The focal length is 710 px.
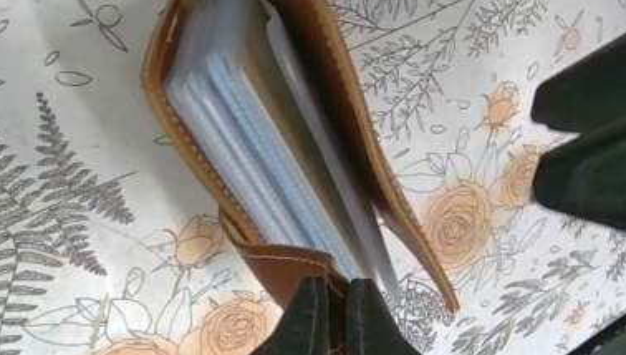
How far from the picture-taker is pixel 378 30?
25.9cm

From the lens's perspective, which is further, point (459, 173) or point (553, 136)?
point (553, 136)

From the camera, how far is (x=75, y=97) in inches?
8.39

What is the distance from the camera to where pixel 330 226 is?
0.181 m

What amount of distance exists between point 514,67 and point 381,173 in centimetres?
14.5

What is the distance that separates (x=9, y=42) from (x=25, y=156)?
0.107 ft

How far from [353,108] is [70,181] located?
97 millimetres

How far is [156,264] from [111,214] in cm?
2.4

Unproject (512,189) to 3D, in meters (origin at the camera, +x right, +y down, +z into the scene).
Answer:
(0.090, 0.006, 0.316)

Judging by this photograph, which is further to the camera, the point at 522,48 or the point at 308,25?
the point at 522,48

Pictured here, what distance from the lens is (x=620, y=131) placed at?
0.155 m

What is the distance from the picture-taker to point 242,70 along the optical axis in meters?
0.165

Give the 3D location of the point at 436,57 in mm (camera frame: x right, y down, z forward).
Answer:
(48, -46, 275)

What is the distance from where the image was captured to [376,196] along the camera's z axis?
0.609 ft

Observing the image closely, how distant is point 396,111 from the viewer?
27.3 centimetres

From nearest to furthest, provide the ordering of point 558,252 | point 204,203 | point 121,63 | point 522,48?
point 121,63 < point 204,203 < point 522,48 < point 558,252

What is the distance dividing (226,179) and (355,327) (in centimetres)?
7.7

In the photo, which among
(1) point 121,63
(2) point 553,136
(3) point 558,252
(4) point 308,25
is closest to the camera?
(4) point 308,25

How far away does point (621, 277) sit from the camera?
0.379 meters

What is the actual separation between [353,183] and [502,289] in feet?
0.572

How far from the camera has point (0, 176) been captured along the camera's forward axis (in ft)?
0.686

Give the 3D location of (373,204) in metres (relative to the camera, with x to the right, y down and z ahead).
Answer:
(0.017, 0.007, 0.191)
